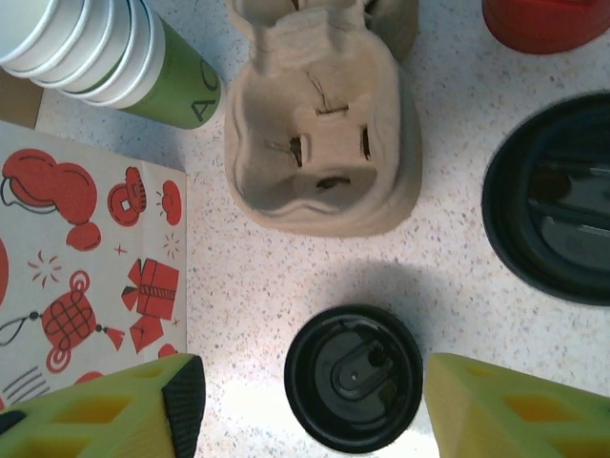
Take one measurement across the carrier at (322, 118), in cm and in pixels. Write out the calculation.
Real size ≈ 11.2 cm
Opposite edges: (225, 118), (418, 118)
Apparent size = 418 - 225 = 193 px
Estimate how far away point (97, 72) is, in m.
0.233
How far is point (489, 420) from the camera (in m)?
0.060
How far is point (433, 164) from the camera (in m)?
0.282
